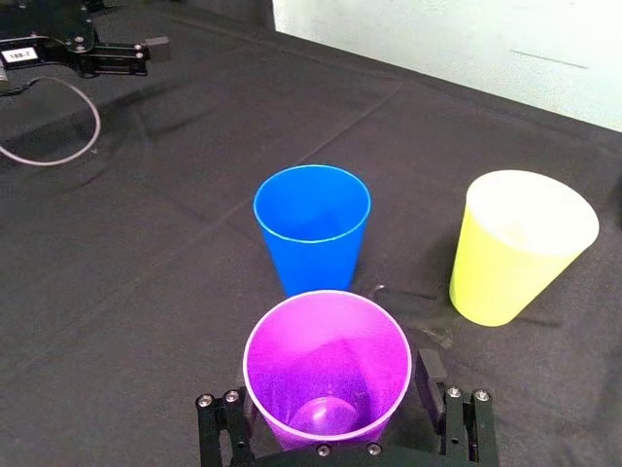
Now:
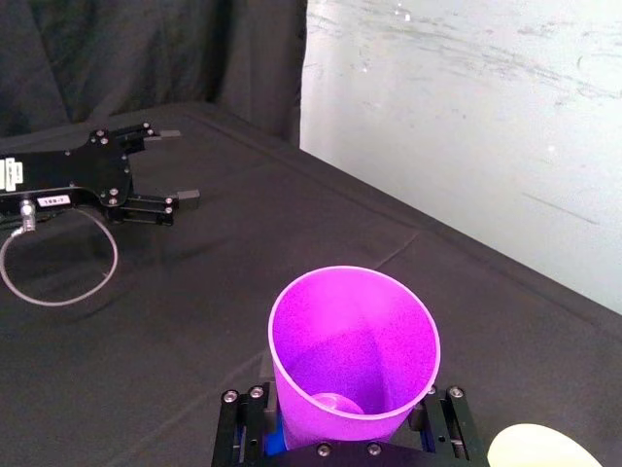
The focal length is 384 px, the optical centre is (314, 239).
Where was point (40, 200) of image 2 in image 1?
[5, 55]
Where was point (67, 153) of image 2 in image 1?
[22, 6]
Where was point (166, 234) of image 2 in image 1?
[150, 115]
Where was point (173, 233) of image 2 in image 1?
[156, 112]
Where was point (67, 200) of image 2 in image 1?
[33, 55]
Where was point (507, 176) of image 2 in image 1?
[495, 35]
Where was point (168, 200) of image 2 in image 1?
[137, 47]
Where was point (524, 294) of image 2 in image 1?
[511, 122]
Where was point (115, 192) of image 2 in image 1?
[80, 39]
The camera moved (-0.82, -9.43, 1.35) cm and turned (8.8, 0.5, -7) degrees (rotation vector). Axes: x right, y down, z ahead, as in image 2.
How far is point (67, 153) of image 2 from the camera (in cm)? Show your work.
In image 1: (22, 6)
Lens distortion: small
Corrected for the turn = (22, 6) rotated by (-8.8, -0.5, 7) degrees = (66, 49)
Disparity in y = 49 - 153 = -104 px
Pixels from centre = 49 - 239 = -190 px
Depth = (focal length * move down - pixels from centre * move ahead) / disparity = (384 * (-9.43) - (-190) * 1.35) / (-104) = (-3621.12 - (-256.5)) / (-104) = -3364.62 / (-104) = 32.4 cm
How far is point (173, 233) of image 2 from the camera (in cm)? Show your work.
In image 1: (156, 112)
Lens distortion: small
Corrected for the turn = (156, 112) rotated by (-8.8, -0.5, 7) degrees = (171, 157)
Disparity in y = 157 - 233 = -76 px
Pixels from centre = 157 - 239 = -82 px
Depth = (focal length * move down - pixels from centre * move ahead) / disparity = (384 * (-9.43) - (-82) * 1.35) / (-76) = (-3621.12 - (-110.7)) / (-76) = -3510.42 / (-76) = 46.2 cm
